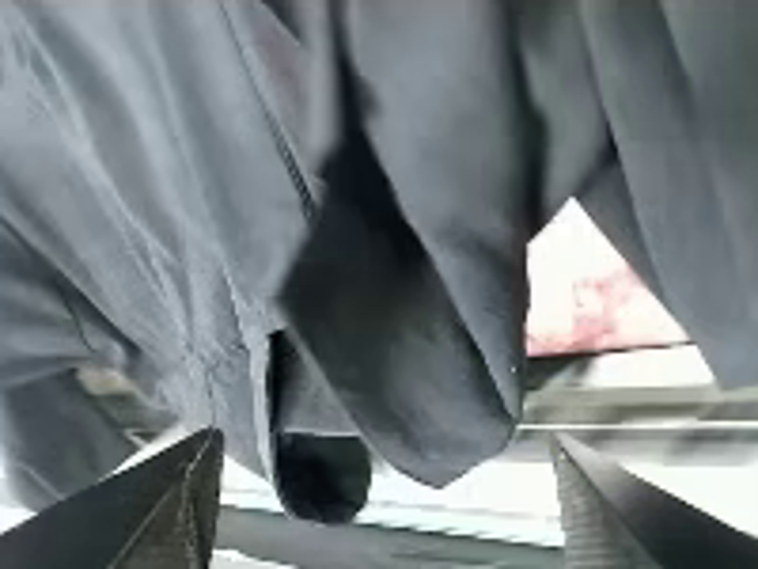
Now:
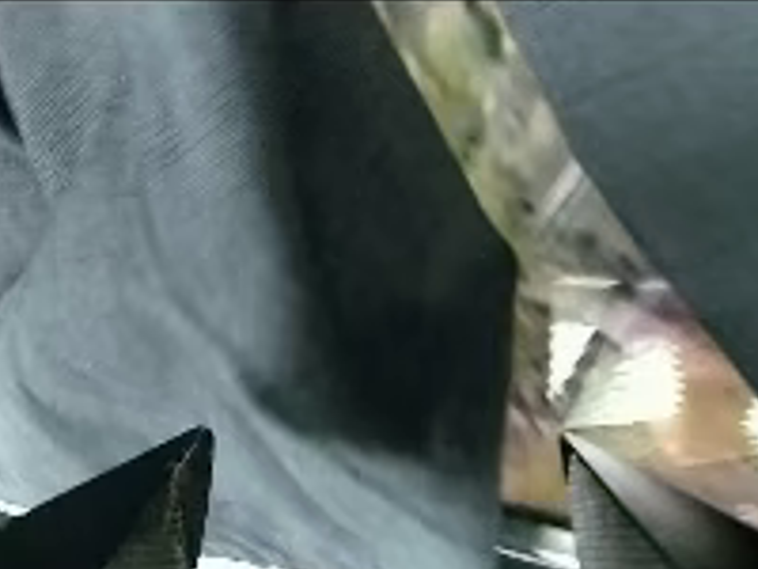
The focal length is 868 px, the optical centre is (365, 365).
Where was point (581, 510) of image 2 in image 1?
on the gripper
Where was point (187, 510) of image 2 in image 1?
on the gripper
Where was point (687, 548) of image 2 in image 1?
on the gripper
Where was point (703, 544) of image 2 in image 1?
on the gripper
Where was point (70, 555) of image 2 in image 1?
on the gripper
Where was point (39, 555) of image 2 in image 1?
on the gripper
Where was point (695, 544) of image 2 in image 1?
on the gripper
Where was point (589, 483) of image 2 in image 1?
on the gripper
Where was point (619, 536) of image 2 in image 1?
on the gripper
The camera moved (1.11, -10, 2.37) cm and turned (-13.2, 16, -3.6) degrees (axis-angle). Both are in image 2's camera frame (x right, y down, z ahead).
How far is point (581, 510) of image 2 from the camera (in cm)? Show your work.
Match in image 1: it moves with the camera, so can't triangulate
Depth: about 15.3 cm
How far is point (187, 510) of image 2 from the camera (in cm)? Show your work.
Match in image 1: it moves with the camera, so can't triangulate
Depth: about 15.1 cm
